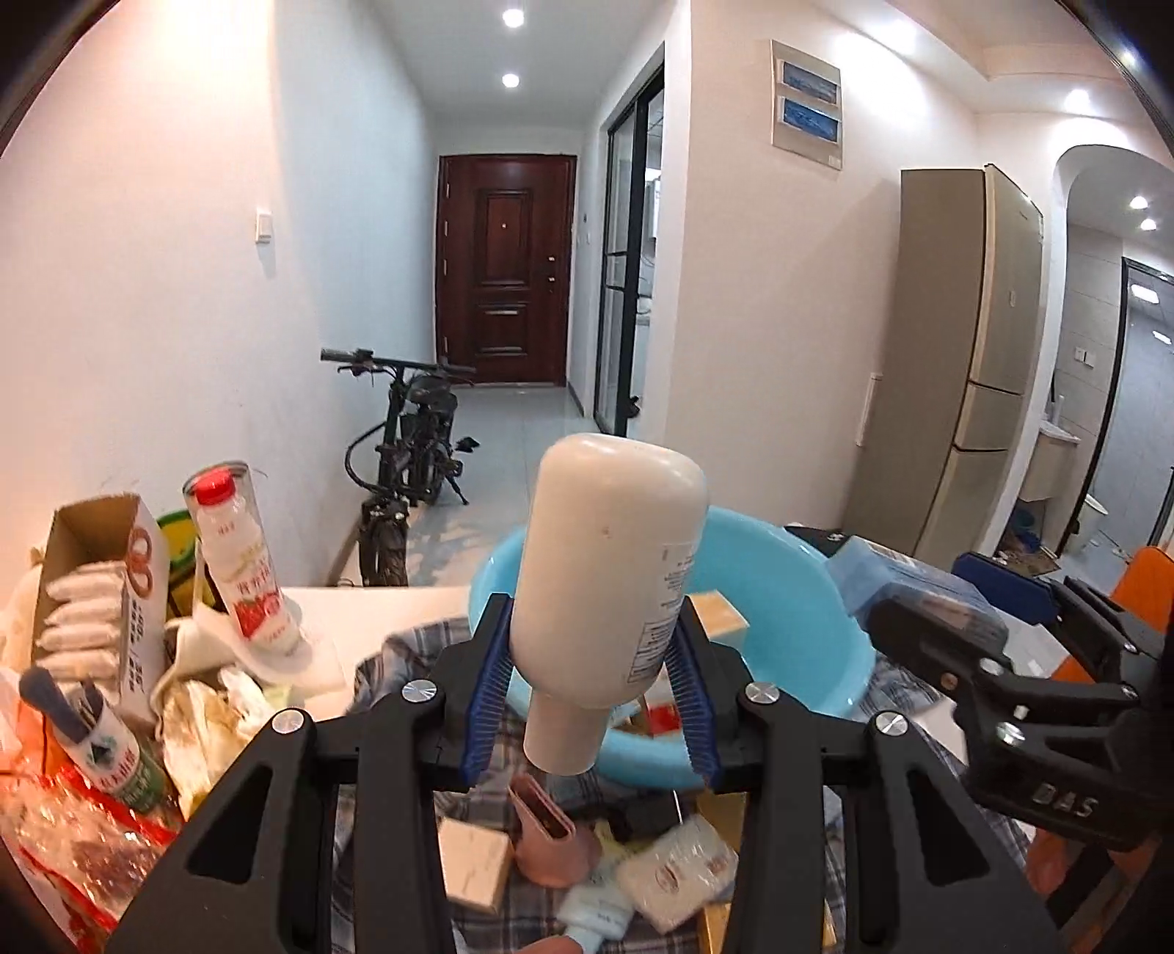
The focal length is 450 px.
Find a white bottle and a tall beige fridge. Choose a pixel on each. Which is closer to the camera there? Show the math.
White bottle: at (617, 514), depth ≈ 8.5 cm
Tall beige fridge: at (960, 343), depth ≈ 110.6 cm
Compare the depths: 8.5 < 110.6
Closer: white bottle
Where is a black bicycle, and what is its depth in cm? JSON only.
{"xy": [425, 472], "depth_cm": 174.1}
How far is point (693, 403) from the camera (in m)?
1.53
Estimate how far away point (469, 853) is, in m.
0.19
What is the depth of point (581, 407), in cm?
352.4
